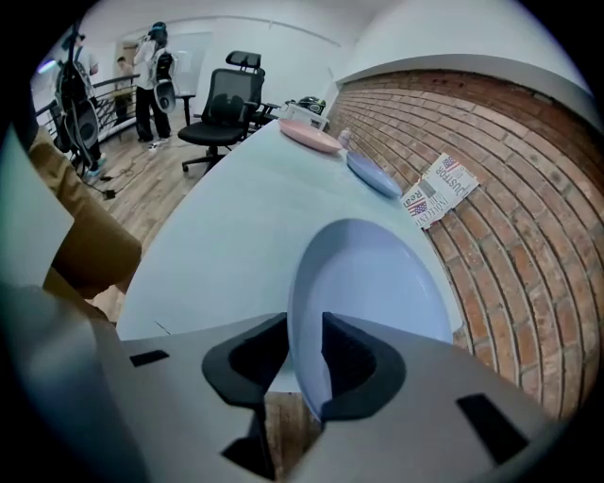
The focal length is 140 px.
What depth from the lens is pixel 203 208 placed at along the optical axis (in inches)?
5.62

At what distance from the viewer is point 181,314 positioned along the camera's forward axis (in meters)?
0.083

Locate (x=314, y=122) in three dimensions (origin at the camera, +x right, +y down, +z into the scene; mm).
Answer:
(137, -1870, 1776)

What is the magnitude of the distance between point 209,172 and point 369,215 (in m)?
0.311

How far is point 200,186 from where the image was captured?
0.517ft

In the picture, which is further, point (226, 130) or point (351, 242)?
point (226, 130)

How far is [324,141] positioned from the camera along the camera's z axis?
479 mm

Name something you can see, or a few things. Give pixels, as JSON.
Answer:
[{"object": "wood floor", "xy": [159, 188]}, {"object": "brick wall", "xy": [510, 236]}]

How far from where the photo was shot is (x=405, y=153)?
0.541 meters

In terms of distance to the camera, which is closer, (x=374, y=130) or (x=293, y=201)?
(x=293, y=201)

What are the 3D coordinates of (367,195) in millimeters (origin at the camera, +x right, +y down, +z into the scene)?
(167, -133, 357)

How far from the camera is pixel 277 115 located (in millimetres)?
2077

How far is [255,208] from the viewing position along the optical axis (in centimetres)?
17.4

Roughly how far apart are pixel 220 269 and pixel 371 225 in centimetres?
18.2

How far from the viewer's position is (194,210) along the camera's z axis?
136mm

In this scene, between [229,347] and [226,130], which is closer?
[229,347]

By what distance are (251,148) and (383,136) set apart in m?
0.875

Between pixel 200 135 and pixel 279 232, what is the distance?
127.8cm
